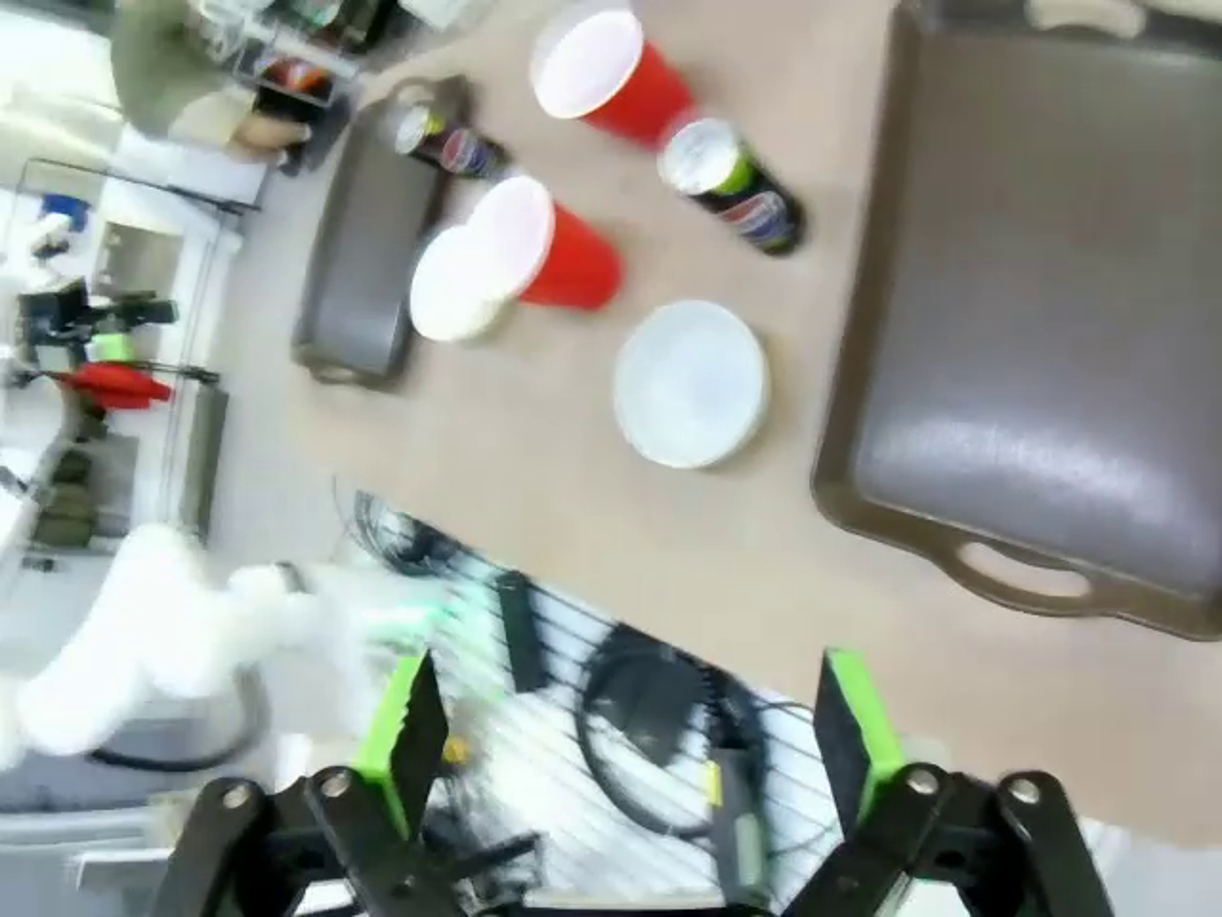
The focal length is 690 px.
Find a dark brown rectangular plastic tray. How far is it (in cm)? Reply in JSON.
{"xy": [1024, 409], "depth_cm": 36.1}
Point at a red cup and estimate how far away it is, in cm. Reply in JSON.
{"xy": [600, 75], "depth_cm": 45.3}
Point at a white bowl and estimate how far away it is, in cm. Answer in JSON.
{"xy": [694, 363], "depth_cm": 51.5}
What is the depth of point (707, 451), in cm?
50.2
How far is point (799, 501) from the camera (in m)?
0.459
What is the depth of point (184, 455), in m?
3.495
